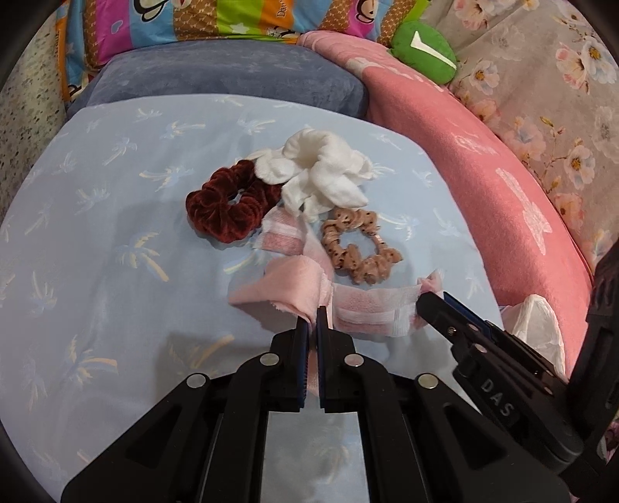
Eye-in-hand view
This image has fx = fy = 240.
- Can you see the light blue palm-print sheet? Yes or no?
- Yes
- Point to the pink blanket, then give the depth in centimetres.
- [503, 185], 35.7 cm
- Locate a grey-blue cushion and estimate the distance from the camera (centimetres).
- [232, 77], 36.6 cm
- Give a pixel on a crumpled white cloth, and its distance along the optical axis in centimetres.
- [321, 174], 16.9 cm
